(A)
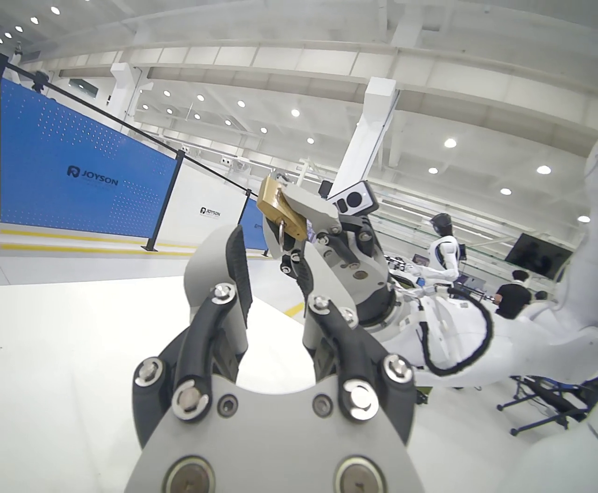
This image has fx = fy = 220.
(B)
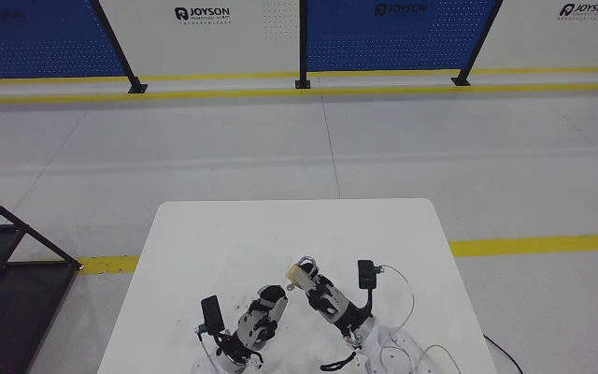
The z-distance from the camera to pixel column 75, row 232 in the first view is 1.84m.
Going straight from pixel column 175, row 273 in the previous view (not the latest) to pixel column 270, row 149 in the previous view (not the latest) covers 5.20m.
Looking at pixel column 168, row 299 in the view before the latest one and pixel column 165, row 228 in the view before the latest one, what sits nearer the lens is pixel column 168, row 299 in the view before the latest one.
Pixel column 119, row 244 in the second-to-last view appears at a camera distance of 2.25m.
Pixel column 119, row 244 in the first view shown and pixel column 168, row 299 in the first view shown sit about 2.26m from each other.
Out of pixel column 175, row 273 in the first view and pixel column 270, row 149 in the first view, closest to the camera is pixel column 175, row 273 in the first view.
